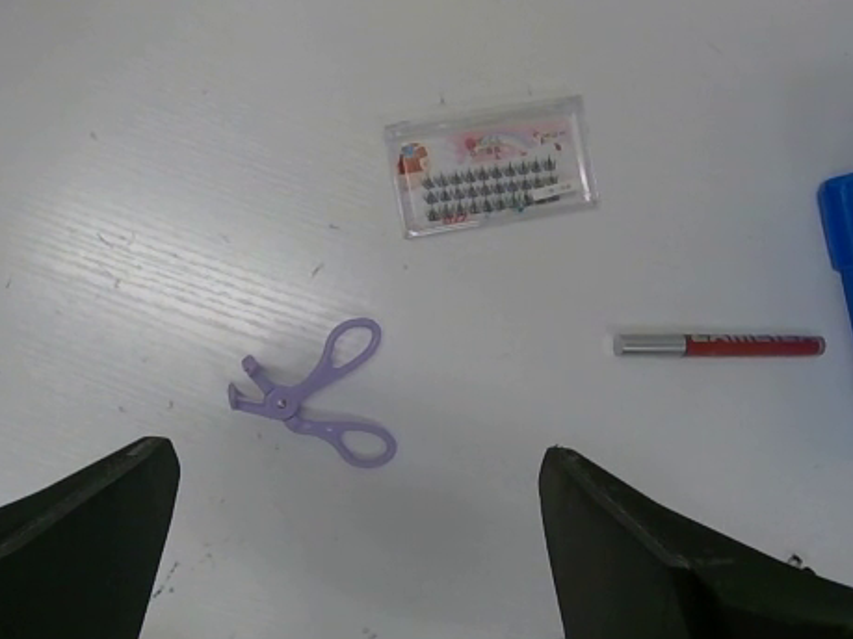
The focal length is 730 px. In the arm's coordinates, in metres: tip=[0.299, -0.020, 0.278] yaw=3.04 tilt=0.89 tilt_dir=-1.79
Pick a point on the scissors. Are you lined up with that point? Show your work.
Scissors: at (283, 404)
Where the gripper would land if lowered straight down: (302, 406)
Gap right in the image: about -0.011 m
Gap up in the image: about 0.001 m
Image right, in the arm's axes = (cos(yaw), sin(yaw)) = (cos(3.04), sin(3.04)) = (-0.995, 0.101)
Image up, in the arm's axes = (-sin(yaw), cos(yaw)) = (-0.101, -0.995)
Move = gap right * image right + gap up * image up = -0.011 * (-0.995, 0.101) + 0.001 * (-0.101, -0.995) = (0.011, -0.002) m
Target = tip + move = (0.299, -0.020) + (0.011, -0.002) = (0.310, -0.022) m
Length of the move = sqrt(0.011^2 + (-0.002)^2) = 0.011 m
Lined up (within 0.02 m)? 0.011 < 0.02, so yes
